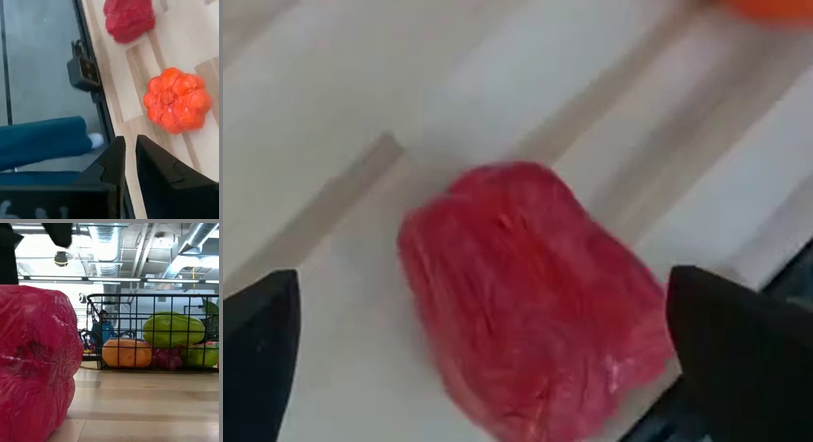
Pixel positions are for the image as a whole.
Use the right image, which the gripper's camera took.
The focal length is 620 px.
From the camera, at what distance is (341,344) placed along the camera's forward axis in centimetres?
18.5

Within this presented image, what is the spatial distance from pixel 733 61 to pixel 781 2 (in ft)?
0.130

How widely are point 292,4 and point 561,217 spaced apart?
93 mm

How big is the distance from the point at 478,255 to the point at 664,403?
0.121m

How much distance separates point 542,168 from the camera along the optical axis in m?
0.165

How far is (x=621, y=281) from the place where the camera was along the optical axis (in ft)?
0.530

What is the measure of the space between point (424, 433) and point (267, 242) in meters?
0.083

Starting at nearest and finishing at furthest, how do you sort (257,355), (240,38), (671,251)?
(257,355) < (240,38) < (671,251)

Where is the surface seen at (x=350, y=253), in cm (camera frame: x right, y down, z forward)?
(-5.0, 1.0, 18.1)

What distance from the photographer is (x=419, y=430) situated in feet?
0.663

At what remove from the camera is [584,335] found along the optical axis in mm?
155

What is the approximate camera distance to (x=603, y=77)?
0.204 meters

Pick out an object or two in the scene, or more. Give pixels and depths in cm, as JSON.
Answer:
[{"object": "red pepper", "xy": [532, 304], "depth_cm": 15.3}]

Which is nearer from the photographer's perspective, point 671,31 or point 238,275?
point 238,275

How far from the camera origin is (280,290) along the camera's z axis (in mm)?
92

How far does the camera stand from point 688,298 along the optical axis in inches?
4.15

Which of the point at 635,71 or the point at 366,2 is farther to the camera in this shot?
the point at 635,71

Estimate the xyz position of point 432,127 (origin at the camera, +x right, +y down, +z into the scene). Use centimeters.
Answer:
(-2.6, -2.8, 18.4)
